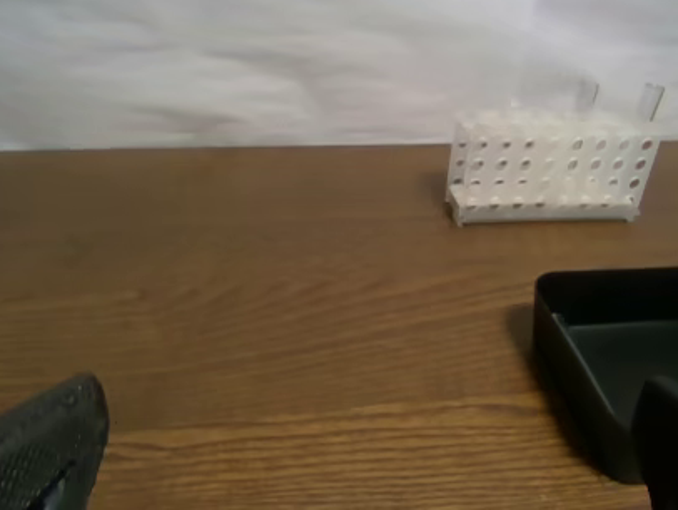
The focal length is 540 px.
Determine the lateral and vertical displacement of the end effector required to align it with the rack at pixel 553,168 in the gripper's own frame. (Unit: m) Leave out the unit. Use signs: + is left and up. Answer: (-0.144, -0.110)
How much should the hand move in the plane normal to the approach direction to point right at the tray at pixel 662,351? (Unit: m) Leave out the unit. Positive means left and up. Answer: (-0.186, -0.173)
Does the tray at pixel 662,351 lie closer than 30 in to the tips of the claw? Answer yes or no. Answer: yes
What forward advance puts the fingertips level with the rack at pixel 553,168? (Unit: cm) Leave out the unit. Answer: 39.2
